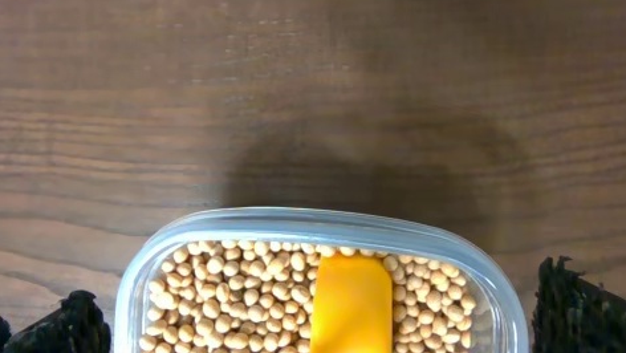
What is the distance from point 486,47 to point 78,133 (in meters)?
0.227

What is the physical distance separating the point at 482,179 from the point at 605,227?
6.6 centimetres

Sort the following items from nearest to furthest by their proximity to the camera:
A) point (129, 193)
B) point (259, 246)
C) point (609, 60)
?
point (259, 246) < point (609, 60) < point (129, 193)

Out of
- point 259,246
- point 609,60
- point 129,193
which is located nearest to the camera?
point 259,246

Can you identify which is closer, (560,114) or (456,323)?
(456,323)

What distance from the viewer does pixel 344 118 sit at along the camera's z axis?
0.745 feet

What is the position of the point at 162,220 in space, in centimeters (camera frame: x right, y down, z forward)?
(-8.5, 2.5, 24.3)

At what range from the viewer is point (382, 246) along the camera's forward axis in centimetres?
16.3

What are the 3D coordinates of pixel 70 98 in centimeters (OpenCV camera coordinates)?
(-13.8, -4.4, 24.1)

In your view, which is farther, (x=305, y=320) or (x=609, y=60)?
(x=609, y=60)

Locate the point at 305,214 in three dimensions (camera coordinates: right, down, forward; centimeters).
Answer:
(-0.3, 1.5, 17.0)

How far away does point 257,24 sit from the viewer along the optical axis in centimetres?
22.7

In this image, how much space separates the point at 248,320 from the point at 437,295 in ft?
0.262

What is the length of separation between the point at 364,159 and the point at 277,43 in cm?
7.7

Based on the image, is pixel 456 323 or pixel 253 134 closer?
pixel 456 323

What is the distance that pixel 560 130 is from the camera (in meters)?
0.217

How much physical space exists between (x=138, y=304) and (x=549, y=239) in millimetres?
200

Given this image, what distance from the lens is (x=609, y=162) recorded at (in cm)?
21.7

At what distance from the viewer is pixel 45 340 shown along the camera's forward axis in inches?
3.03

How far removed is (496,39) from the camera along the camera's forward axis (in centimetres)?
21.6

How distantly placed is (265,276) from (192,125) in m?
0.102

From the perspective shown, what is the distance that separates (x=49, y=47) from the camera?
239 millimetres

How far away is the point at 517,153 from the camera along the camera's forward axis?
22.1 centimetres
